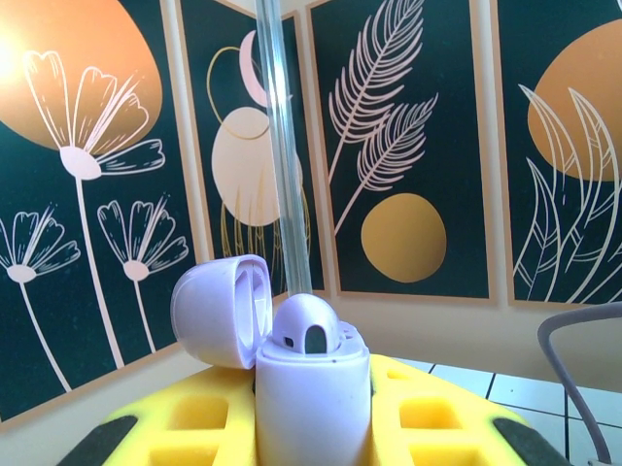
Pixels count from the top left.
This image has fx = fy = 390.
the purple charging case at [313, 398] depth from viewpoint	0.061 meters.
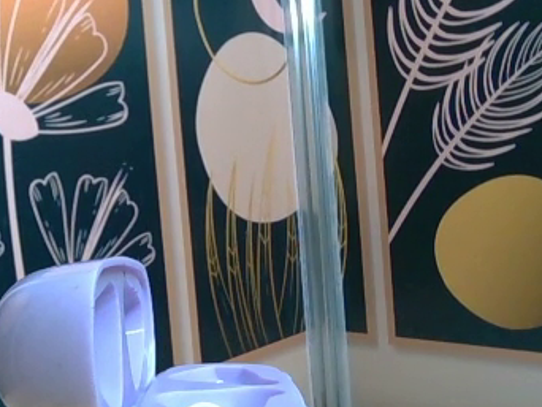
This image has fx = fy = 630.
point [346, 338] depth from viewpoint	0.896 meters.
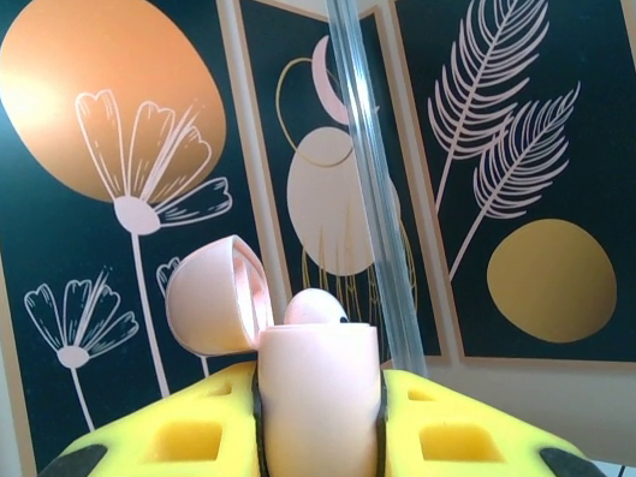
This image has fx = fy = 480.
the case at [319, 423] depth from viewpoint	0.074 meters.
